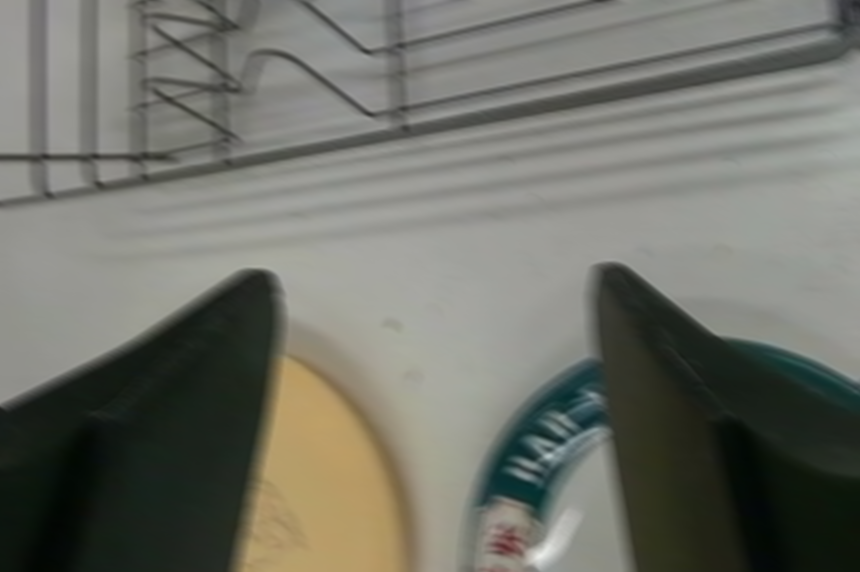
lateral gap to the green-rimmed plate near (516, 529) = Right 2.7 cm
